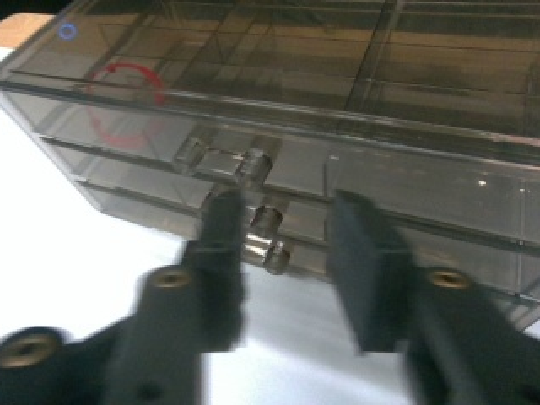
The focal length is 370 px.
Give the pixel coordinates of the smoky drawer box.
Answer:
(365, 108)

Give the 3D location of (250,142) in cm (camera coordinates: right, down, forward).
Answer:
(-0.7, -2.0, 12.1)

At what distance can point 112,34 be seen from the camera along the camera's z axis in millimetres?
199

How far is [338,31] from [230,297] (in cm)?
19.4

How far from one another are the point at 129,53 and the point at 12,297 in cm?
16.2

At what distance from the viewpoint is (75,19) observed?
0.579ft

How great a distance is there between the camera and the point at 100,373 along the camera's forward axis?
0.202ft

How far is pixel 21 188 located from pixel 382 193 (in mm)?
267

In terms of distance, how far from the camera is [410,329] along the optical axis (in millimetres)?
75

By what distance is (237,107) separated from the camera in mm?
119

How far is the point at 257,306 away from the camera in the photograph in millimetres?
187

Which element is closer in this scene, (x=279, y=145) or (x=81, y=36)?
(x=279, y=145)

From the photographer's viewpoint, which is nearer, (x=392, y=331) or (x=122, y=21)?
(x=392, y=331)

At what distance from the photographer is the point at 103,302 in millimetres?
199

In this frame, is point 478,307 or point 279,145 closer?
point 478,307

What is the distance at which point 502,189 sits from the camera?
0.10 m

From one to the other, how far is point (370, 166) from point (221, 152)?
52 mm

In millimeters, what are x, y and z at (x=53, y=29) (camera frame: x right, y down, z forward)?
(-103, -82, 168)
